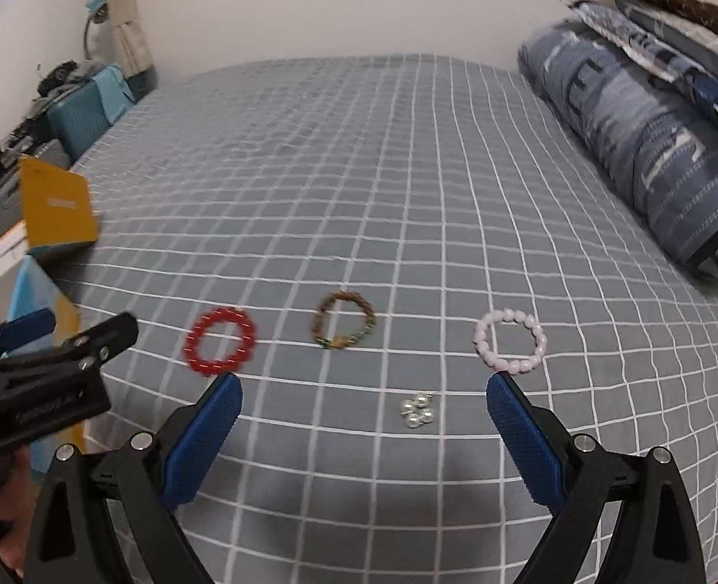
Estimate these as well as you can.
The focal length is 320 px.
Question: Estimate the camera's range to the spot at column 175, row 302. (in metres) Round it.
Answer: 0.31

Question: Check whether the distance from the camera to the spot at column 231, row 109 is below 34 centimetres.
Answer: no

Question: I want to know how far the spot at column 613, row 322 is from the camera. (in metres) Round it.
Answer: 0.26

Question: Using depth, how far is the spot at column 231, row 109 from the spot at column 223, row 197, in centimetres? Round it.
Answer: 47

